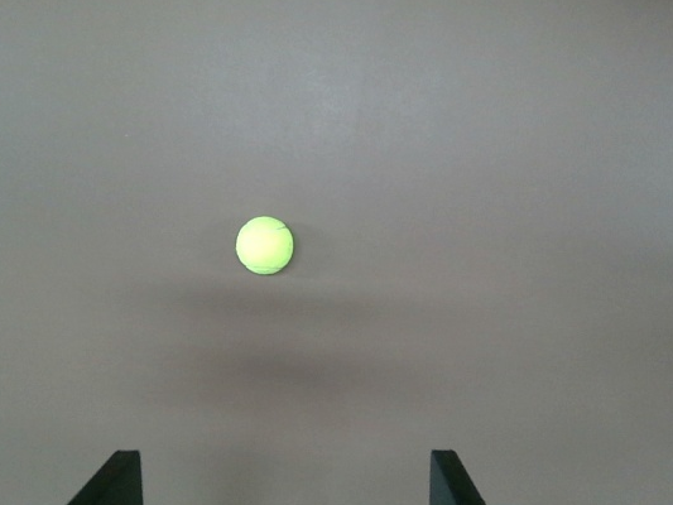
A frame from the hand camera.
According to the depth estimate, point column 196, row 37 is 22 inches from the camera.
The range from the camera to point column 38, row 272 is 23 inches.
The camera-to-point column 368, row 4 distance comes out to 22 inches.
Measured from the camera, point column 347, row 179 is 23 inches away.
